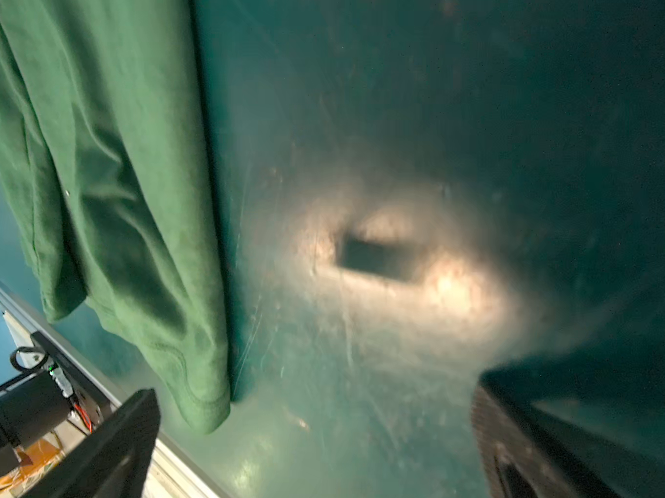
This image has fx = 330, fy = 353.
Tell me the distance between the point at (318,265) and the point at (341,42). Report lengths in mm.
Answer:
64 mm
What distance is there between the point at (357,398) and the point at (223,172)? Report lengths in mm.
Answer:
95 mm
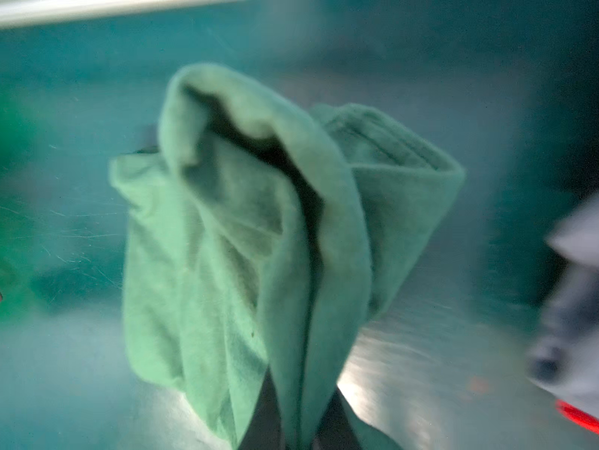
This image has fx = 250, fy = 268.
Tell me the distance between the point at (397,72) and the point at (544,278). Report lengths in mm.
Answer:
175 mm
What distance is there between the point at (79,83) and the point at (361,356)? Report lengths in mm.
Answer:
385 mm
